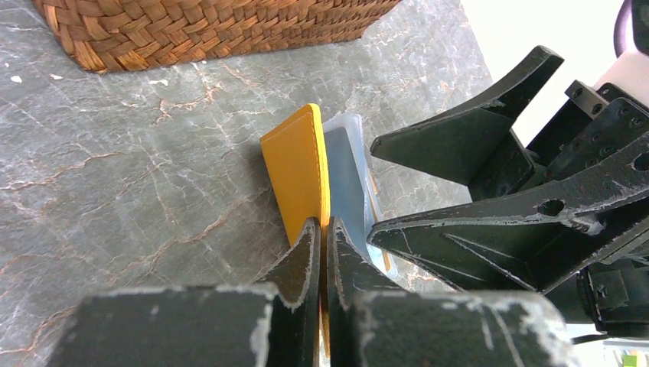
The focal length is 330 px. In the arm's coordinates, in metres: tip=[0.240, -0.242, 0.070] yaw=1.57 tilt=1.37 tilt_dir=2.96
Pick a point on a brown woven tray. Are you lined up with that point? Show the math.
Brown woven tray: pixel (118, 34)
Going straight down, the gripper lands at: (255, 249)
Offset right in the picture ≈ -0.094 m
Offset up in the picture ≈ 0.073 m
Picture right, in the arm's axes = (cos(yaw), sin(yaw)) = (cos(1.57), sin(1.57)) = (0.001, 1.000)
Picture up, in the arm's axes = (-sin(yaw), cos(yaw)) = (-1.000, 0.001)
Move = offset right × picture right + offset up × picture up = -0.094 × (0.001, 1.000) + 0.073 × (-1.000, 0.001) = (-0.073, -0.094) m
Target = tip + move = (0.240, -0.242) + (-0.073, -0.094) = (0.167, -0.336) m
Distance to move = √((-0.073)² + (-0.094)²) = 0.119 m
Lined up (within 0.02 m)? 0.119 ≥ 0.02, so no
